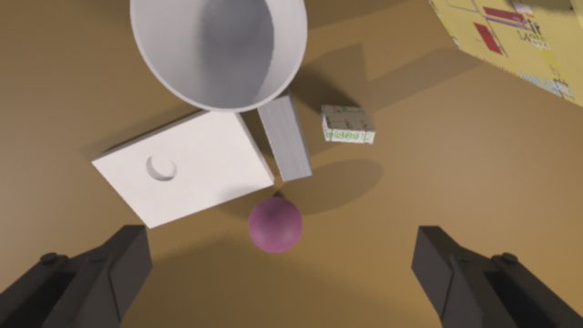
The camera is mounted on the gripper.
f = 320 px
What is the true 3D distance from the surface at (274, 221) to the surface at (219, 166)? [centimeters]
7.7
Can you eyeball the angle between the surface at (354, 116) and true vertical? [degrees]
0
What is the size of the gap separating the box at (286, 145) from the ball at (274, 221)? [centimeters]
2.9
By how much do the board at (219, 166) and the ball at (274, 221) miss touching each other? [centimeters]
1.2
